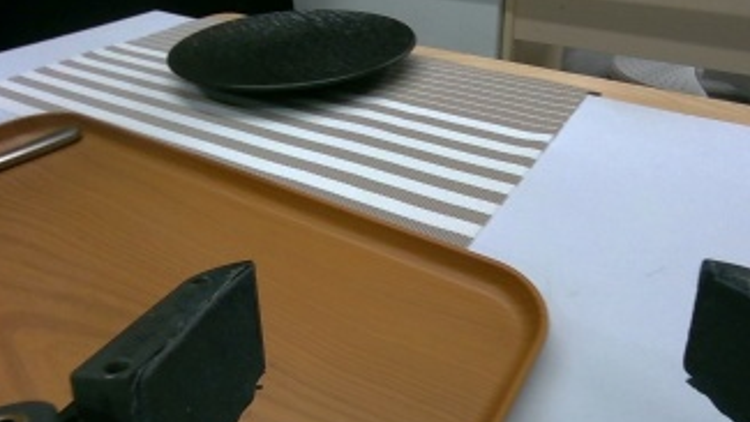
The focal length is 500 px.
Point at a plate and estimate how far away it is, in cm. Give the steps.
Location: (289, 49)
Opposite edges: (169, 57), (413, 44)
Apparent span = sqrt((413 - 169)^2 + (57 - 44)^2) = 244 px
True span: about 20.1 cm
Depth = focal length * true span / apparent span = 500 * 20.1 / 244 = 41.2 cm
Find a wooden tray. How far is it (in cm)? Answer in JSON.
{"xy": [405, 323], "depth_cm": 20.6}
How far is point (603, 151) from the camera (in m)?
0.323
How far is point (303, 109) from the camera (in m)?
0.374
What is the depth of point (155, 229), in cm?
25.6
